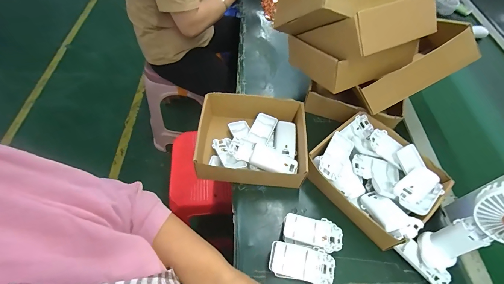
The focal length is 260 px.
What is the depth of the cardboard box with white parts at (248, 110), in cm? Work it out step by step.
Edge pixels: (195, 142), (307, 142)
Physical size: about 23.2 cm
Size in pixels = 307 - 195 = 112 px
Depth = focal length * physical size / size in pixels = 260 * 23.2 / 112 = 53.9 cm
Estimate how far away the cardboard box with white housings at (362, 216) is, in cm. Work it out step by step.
Edge pixels: (332, 132), (426, 222)
Physical size: about 24.8 cm
Size in pixels = sqrt((426 - 332)^2 + (222 - 132)^2) = 130 px
Depth = focal length * physical size / size in pixels = 260 * 24.8 / 130 = 49.6 cm
